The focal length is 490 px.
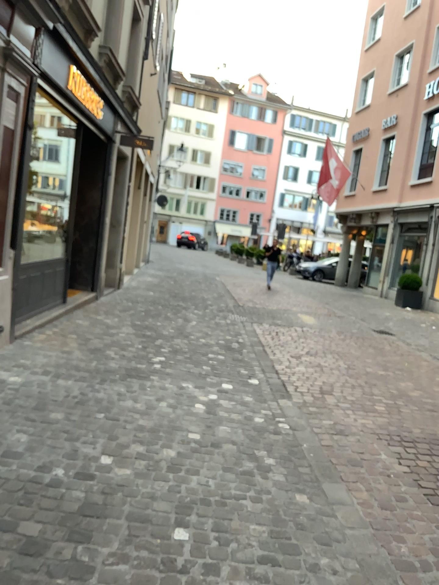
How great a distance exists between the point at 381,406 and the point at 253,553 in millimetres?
2775

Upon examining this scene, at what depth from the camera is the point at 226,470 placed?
9.51ft

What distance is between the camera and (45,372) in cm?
412

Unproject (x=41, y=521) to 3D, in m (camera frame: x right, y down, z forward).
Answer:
(-0.78, 1.03, 2.15)

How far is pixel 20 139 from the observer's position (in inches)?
179

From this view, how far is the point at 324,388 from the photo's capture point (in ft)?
16.2

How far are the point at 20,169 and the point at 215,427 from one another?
3.00 meters

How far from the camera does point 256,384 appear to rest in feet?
16.0

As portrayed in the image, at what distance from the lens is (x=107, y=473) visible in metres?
2.65

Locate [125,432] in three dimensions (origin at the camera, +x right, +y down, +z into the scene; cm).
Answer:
(-61, 96, 322)

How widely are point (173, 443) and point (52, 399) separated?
39.4 inches

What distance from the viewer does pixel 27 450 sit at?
9.00 feet

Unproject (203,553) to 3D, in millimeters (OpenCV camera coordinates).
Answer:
(-65, 1144, 2107)

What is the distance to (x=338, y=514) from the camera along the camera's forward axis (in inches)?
103

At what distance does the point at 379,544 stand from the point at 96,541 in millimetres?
1351

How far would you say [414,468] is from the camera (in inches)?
129
